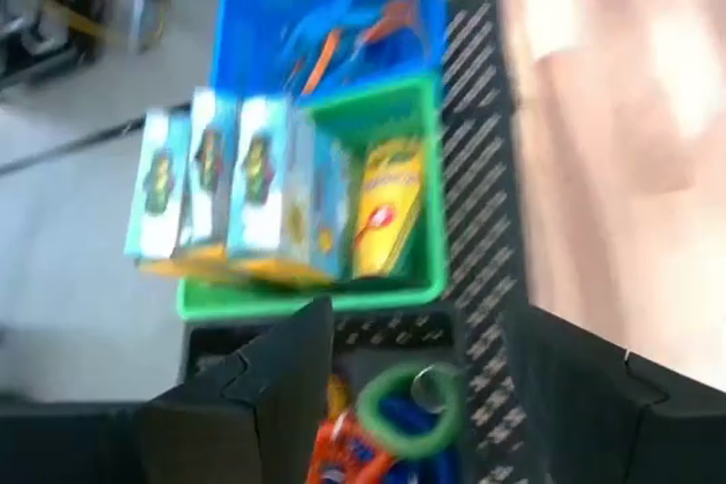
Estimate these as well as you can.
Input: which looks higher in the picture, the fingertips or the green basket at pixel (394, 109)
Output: The green basket at pixel (394, 109).
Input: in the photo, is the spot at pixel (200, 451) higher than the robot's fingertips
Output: No.
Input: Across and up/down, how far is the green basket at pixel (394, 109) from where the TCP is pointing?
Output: 0.4 cm to the left, 4.5 cm up.
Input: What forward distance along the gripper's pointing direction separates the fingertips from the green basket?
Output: About 14.3 cm.
